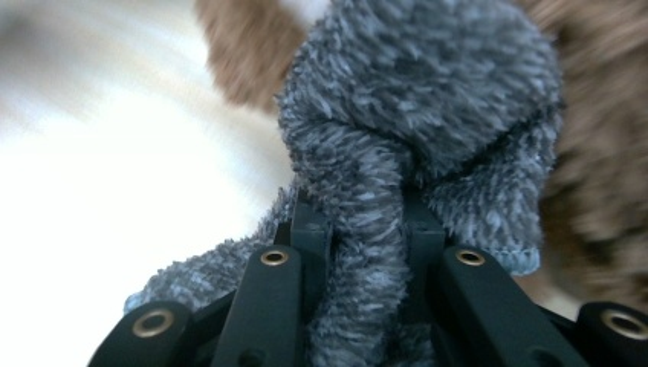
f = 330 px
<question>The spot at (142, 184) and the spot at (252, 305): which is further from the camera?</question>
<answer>Of the spot at (142, 184) and the spot at (252, 305), the more distant from the viewpoint is the spot at (142, 184).</answer>
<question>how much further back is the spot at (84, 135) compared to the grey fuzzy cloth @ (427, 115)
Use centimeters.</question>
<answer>The spot at (84, 135) is more remote from the camera than the grey fuzzy cloth @ (427, 115) by 7.7 centimetres.</answer>
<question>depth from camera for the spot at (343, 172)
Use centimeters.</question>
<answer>The estimated depth of the spot at (343, 172) from the camera is 7.7 centimetres.</answer>
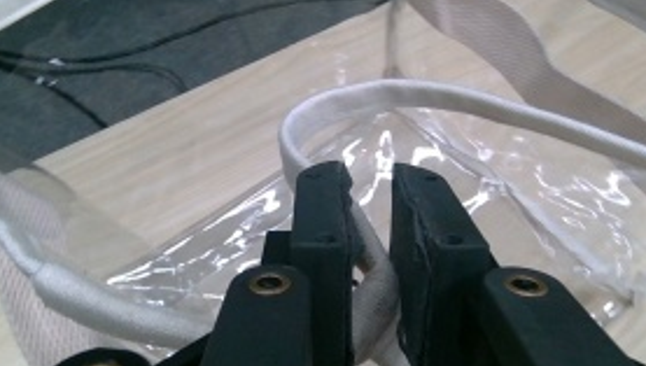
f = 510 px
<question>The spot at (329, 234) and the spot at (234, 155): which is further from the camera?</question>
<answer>Of the spot at (329, 234) and the spot at (234, 155), the more distant from the viewpoint is the spot at (234, 155).</answer>
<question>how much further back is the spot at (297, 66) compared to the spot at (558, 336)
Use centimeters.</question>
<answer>The spot at (297, 66) is more remote from the camera than the spot at (558, 336) by 32.8 centimetres.</answer>
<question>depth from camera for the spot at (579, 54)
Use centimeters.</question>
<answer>The estimated depth of the spot at (579, 54) from the camera is 40.9 centimetres.</answer>
